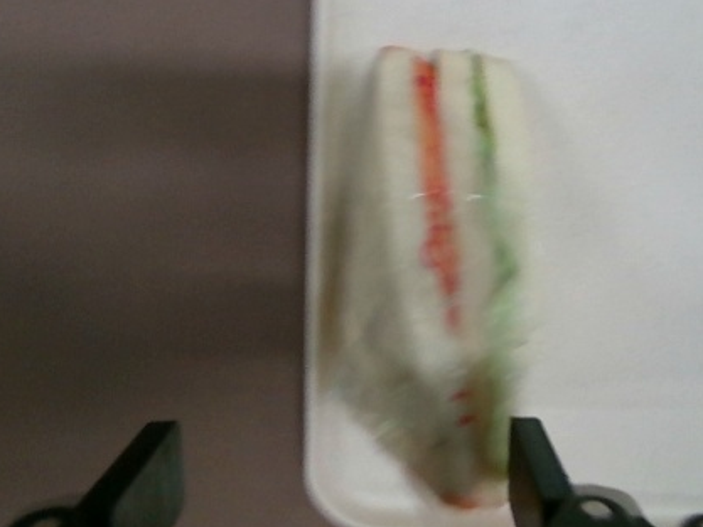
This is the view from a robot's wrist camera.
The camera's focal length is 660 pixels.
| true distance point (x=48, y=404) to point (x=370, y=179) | 19.8 centimeters |
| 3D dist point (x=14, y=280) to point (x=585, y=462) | 25.7 centimeters |
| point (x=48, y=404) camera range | 30.4 centimeters |
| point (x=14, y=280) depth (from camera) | 28.3 centimeters |
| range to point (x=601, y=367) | 27.6 centimeters |
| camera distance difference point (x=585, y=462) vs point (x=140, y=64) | 4.6 centimeters |
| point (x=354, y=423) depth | 28.9 centimeters |
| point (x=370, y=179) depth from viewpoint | 18.7 centimeters |
